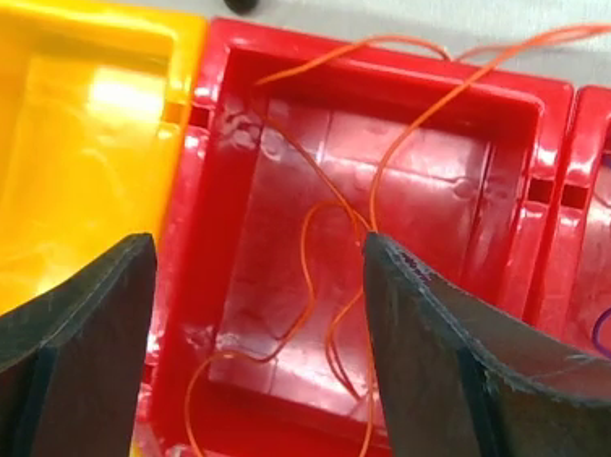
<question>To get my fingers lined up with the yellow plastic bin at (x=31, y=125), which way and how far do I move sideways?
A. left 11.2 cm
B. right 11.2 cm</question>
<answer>A</answer>
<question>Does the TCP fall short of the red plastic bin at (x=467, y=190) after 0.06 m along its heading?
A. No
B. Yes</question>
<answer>B</answer>
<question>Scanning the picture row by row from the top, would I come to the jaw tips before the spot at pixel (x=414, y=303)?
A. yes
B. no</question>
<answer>A</answer>
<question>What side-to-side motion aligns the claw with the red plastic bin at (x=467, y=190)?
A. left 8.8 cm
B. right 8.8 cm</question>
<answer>B</answer>
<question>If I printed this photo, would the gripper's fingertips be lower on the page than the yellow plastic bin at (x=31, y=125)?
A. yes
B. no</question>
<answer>A</answer>
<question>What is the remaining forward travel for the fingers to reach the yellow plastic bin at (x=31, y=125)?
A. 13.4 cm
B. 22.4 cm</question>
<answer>A</answer>
